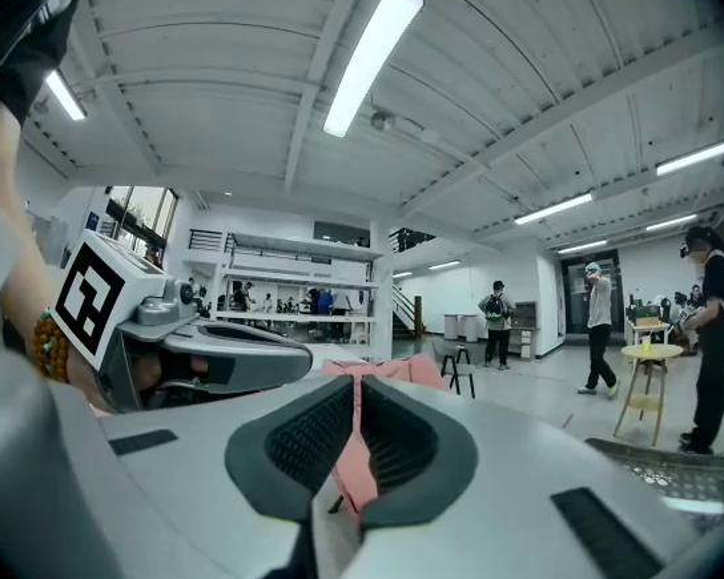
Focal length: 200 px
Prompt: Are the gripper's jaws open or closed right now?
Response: Closed at the tips

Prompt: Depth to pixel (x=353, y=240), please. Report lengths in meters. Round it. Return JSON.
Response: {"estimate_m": 8.5}

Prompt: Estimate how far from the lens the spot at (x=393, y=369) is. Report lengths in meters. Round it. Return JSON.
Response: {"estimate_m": 1.0}

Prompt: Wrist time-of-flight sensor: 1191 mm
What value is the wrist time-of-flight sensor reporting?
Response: The wrist time-of-flight sensor reads 1191 mm.

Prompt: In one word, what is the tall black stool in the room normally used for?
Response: Sitting

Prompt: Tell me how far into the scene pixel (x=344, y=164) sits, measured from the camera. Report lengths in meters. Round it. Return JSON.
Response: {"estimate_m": 2.3}

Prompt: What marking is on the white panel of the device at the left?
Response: It has a black, blocky square marker printed on it.

